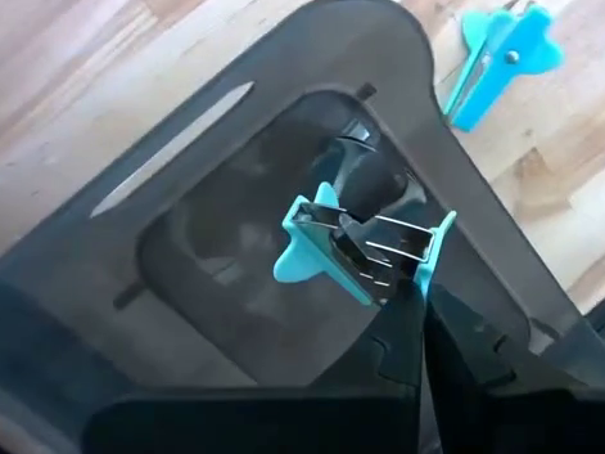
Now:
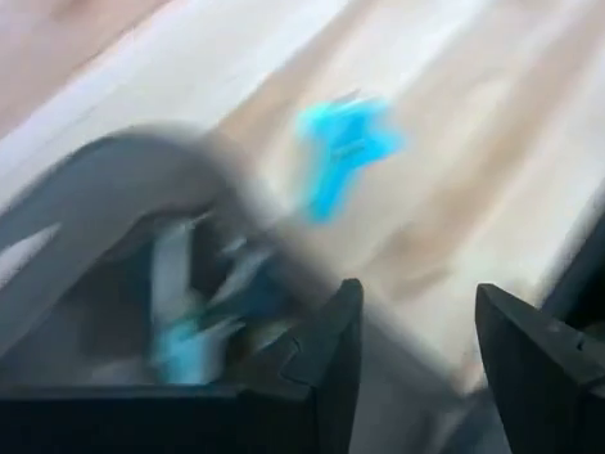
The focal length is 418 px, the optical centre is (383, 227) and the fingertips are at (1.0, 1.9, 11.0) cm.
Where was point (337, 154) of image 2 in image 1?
[494, 62]
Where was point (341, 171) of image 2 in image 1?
[494, 80]
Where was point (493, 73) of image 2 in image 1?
out of view
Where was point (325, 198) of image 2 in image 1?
[474, 104]
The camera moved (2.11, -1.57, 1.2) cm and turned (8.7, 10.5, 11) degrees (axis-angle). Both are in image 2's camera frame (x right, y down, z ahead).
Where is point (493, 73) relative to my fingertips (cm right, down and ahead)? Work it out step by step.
Match in image 1: out of view, so can't triangulate
Depth ≈ 22.9 cm
Right of the camera = (x − centre x) × depth ÷ focal length = (493 − 383) × 22.9 ÷ 418 = 6.0 cm
Down from the camera = (y − centre y) × depth ÷ focal length = (73 − 227) × 22.9 ÷ 418 = -8.4 cm
From the fingertips = (right, down, depth) − fingertips = (6.0, -8.4, 22.9) − (1.0, 1.9, 11.0) = (5.0, -10.3, 11.9) cm
Between the fingers? no
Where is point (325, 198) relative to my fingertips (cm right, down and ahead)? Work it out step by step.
Match in image 1: (474, 104)
Lens distortion: small
With the camera's turn undone = (474, 104) rotated by (-8.7, -10.5, -11) degrees = (377, 165)
Disparity in x = 377 − 325 = 52 px
Pixels from centre = 377 − 383 = -6 px
Depth = (focal length × move right − pixels from centre × move ahead) ÷ disparity = (418 × 2.11 − (-6) × 1.2) ÷ 52 = (881.98 − (-7.2)) ÷ 52 = 889.18 ÷ 52 = 17.1 cm
Right of the camera = (x − centre x) × depth ÷ focal length = (325 − 383) × 17.1 ÷ 418 = -2.4 cm
Down from the camera = (y − centre y) × depth ÷ focal length = (198 − 227) × 17.1 ÷ 418 = -1.2 cm
From the fingertips = (right, down, depth) − fingertips = (-2.4, -1.2, 17.1) − (1.0, 1.9, 11.0) = (-3.4, -3.1, 6.1) cm
Between the fingers? no
